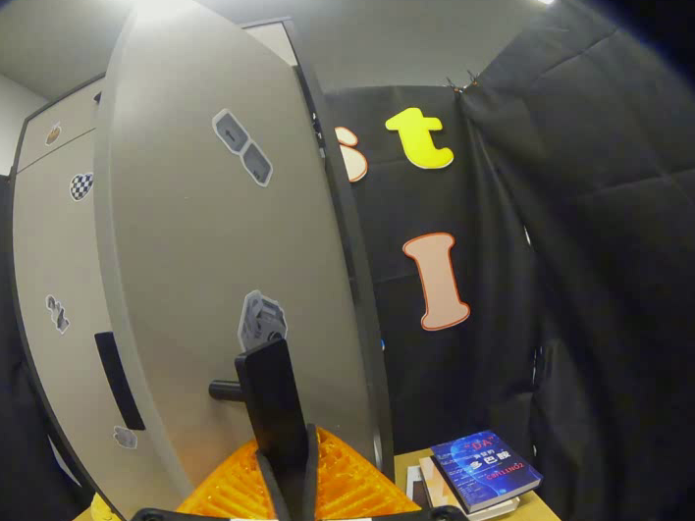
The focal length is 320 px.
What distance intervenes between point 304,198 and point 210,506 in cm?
24.1

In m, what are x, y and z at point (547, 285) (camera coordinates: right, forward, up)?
(0.623, 0.825, -0.061)

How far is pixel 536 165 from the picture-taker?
74.4cm

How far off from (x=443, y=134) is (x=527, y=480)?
1141 mm

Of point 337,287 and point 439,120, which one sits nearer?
point 337,287

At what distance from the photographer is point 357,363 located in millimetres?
291

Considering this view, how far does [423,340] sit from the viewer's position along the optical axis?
884mm

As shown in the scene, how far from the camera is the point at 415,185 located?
0.955 m

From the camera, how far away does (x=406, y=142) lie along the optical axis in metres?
0.982

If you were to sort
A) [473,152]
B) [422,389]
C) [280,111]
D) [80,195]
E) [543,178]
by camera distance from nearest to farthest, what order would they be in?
[280,111], [80,195], [543,178], [422,389], [473,152]

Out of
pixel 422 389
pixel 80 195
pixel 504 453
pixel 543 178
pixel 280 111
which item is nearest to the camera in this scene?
pixel 280 111

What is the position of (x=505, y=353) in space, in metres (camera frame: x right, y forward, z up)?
(0.524, 0.885, -0.318)

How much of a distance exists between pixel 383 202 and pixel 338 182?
0.639m

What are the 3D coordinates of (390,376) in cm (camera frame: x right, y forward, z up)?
(13.4, 85.2, -37.7)

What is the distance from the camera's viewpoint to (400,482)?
580mm

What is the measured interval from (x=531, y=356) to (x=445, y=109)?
1.015 meters

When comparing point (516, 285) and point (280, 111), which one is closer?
point (280, 111)

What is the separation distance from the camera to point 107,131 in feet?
0.296

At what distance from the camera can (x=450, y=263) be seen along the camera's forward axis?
3.048 ft

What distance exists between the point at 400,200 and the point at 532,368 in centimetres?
73.8

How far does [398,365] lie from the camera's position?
2.826ft

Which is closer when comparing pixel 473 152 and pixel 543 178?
pixel 543 178

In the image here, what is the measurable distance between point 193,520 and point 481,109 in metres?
1.230
